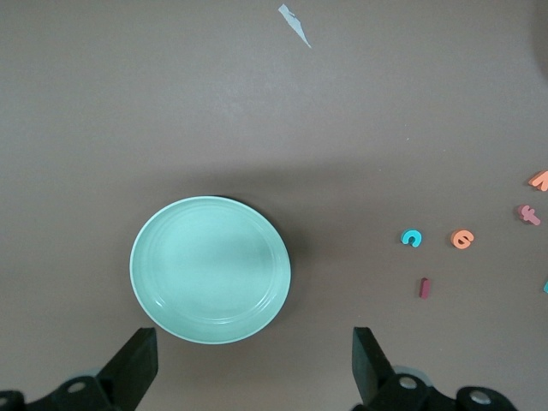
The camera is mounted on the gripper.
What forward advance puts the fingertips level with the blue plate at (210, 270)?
Close to 0.263 meters.

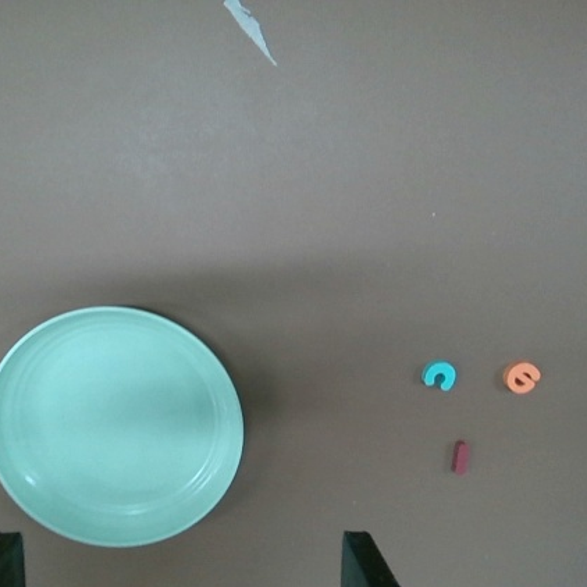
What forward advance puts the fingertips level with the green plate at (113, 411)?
Close to 0.264 meters.

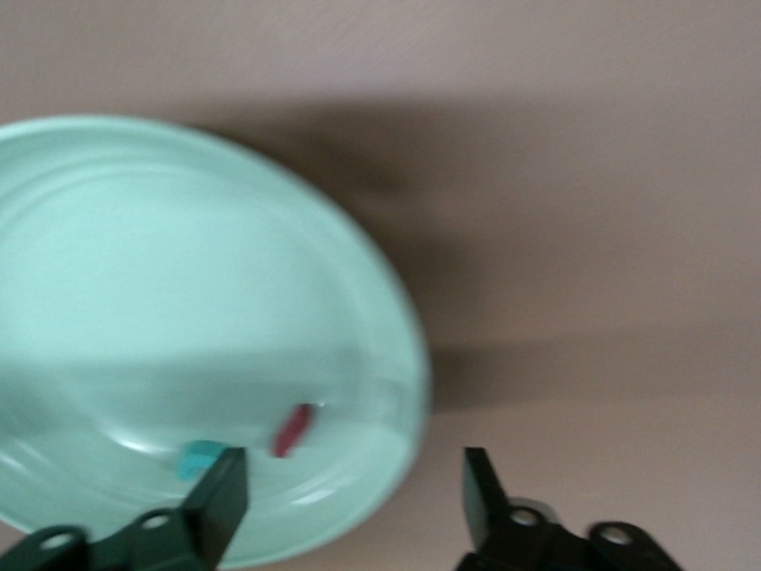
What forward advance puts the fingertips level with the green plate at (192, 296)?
Close to 0.016 meters.

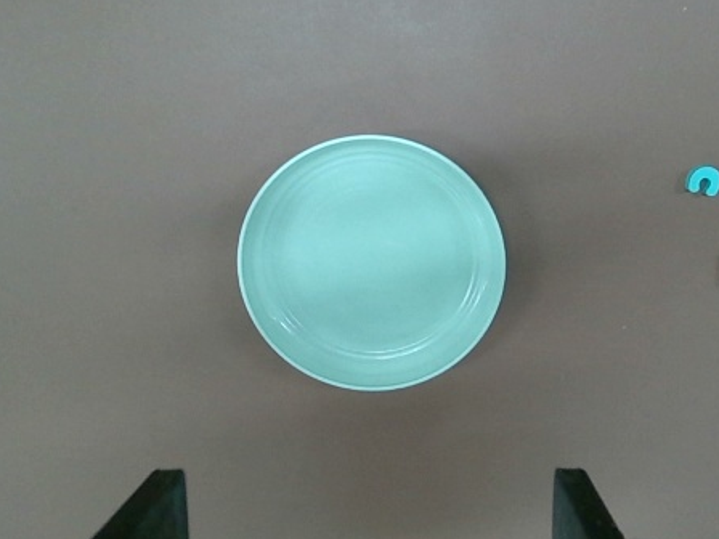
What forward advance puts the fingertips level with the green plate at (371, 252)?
Close to 0.317 meters.

